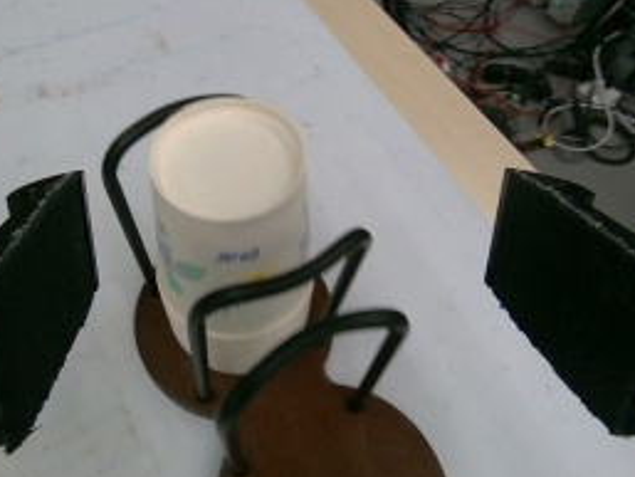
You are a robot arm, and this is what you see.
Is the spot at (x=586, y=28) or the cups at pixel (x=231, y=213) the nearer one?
That's the cups at pixel (x=231, y=213).
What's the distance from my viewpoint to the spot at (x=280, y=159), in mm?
Maybe 182 mm.
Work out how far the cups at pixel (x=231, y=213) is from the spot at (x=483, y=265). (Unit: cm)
Roughly 21.0 cm.
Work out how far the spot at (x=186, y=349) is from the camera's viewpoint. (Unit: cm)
Roughly 26.7 cm from the viewpoint.
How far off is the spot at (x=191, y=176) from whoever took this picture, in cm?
17.6 cm, roughly.
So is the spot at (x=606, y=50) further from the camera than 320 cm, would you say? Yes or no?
No
